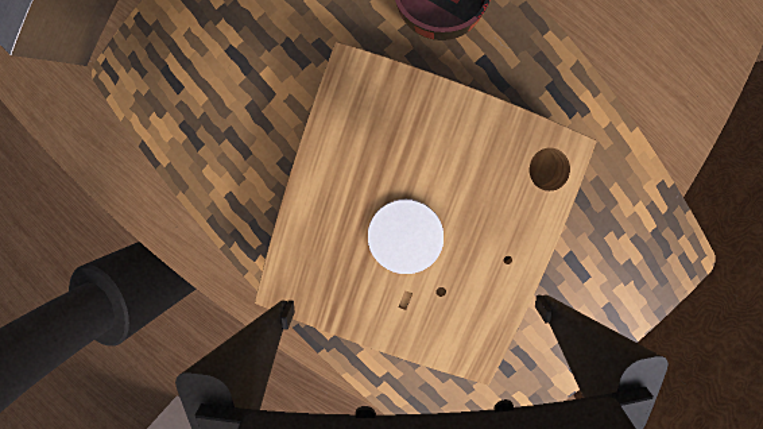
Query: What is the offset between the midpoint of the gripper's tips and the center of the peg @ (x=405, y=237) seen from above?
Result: 1 cm
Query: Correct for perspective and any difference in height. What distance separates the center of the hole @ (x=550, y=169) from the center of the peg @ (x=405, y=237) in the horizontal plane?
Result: 10 cm
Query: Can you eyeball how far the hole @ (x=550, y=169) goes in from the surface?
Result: 3 cm
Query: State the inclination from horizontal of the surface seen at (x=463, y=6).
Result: 0°
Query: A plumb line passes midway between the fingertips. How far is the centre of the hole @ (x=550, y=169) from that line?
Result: 10 cm
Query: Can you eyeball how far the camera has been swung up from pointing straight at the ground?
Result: 12°
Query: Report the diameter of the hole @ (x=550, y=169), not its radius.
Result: 3 cm
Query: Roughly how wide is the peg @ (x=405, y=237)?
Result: 5 cm
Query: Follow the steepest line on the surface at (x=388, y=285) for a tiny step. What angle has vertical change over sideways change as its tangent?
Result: 0°
